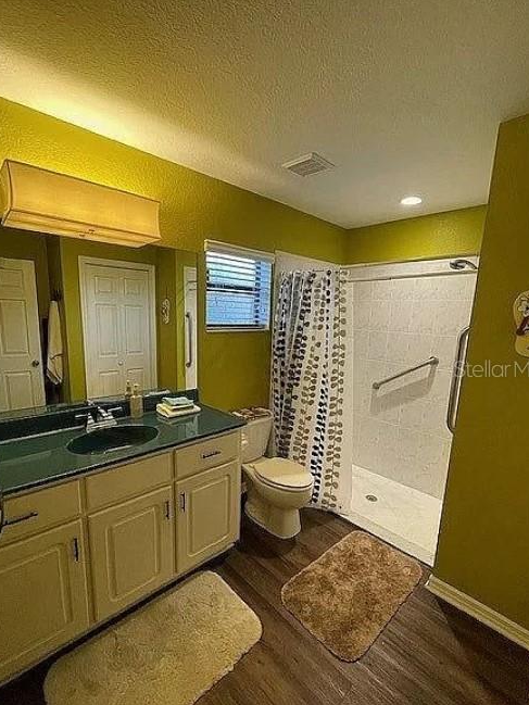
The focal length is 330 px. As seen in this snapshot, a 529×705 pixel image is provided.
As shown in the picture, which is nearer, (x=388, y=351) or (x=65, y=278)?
(x=65, y=278)

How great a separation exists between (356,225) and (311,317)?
1.16m

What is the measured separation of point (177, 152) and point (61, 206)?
696mm

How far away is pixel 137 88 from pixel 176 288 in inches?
38.8

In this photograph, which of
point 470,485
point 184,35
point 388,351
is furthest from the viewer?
point 388,351

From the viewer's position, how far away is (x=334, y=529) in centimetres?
226

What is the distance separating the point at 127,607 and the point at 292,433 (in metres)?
1.51

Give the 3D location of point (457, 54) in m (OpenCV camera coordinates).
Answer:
(0.63, -0.96, 1.13)

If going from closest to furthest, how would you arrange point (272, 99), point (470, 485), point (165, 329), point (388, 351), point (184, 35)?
point (184, 35) < point (272, 99) < point (470, 485) < point (165, 329) < point (388, 351)

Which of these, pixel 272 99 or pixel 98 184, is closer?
pixel 272 99

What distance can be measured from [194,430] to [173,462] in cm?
21

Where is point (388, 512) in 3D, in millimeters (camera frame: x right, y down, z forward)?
(947, 1228, 2499)

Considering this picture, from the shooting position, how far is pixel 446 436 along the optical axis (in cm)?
267

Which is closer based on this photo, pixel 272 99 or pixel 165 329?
pixel 272 99

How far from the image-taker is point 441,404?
2715 mm

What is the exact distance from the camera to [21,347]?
1.56 metres

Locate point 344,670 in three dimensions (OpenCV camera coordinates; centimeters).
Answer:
(34, 133, 133)

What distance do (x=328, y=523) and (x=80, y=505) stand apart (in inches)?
66.8

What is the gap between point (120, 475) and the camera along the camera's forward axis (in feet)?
4.56

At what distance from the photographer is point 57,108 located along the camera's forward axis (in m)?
1.48

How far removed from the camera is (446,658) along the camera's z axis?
1398mm

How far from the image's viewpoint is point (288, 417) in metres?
2.64

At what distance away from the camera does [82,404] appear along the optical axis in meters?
1.76
